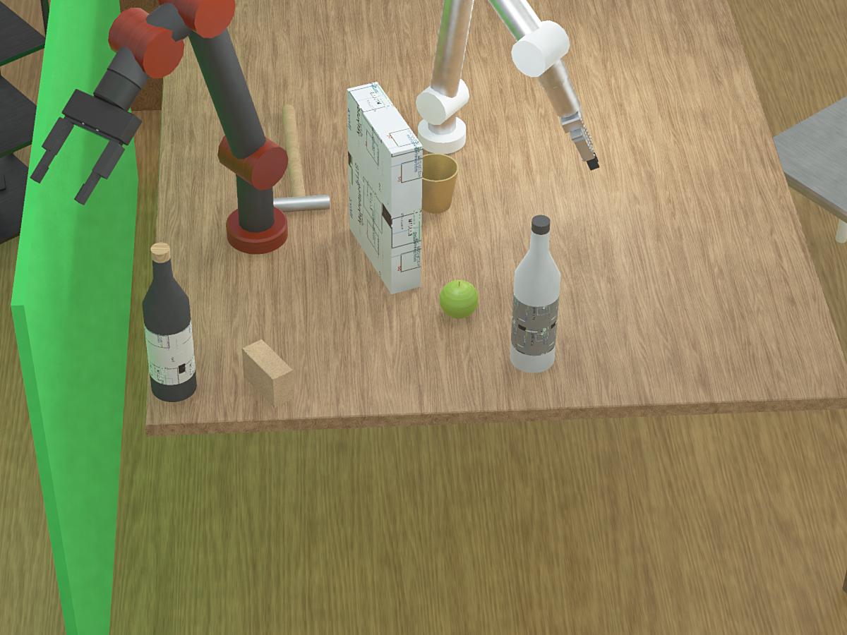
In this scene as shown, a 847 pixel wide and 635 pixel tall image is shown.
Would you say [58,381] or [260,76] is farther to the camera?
[260,76]

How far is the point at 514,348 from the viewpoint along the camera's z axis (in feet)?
11.081

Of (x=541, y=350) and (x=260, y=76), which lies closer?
(x=541, y=350)

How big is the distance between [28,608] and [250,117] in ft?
4.394

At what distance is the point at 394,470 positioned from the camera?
14.801 feet

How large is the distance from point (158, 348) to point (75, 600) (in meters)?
0.609

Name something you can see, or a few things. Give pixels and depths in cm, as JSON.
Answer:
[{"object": "bottle", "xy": [168, 331], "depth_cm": 322.3}]

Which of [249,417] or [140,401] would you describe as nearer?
[249,417]

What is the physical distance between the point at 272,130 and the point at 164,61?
2.177ft

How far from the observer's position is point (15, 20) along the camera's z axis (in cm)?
490.6

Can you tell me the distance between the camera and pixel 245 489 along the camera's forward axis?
4463 millimetres

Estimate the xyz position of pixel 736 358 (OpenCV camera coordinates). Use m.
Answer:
(0.535, 0.069, 3.423)

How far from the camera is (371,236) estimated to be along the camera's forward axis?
11.665 feet

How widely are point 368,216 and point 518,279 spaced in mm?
381

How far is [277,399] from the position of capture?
3.310m

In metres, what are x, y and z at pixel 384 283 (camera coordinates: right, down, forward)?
(-0.070, -0.061, 3.557)

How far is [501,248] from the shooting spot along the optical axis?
363.5cm

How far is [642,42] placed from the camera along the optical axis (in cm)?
413.3
